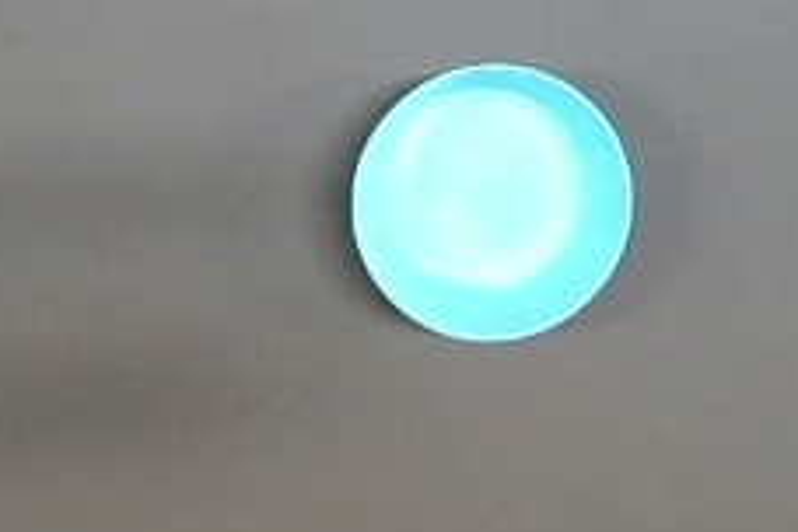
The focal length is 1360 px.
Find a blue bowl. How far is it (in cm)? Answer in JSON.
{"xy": [495, 169], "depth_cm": 60.8}
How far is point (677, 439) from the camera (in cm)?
64.0
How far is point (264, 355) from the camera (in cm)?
63.4
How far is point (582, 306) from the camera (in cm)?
59.2
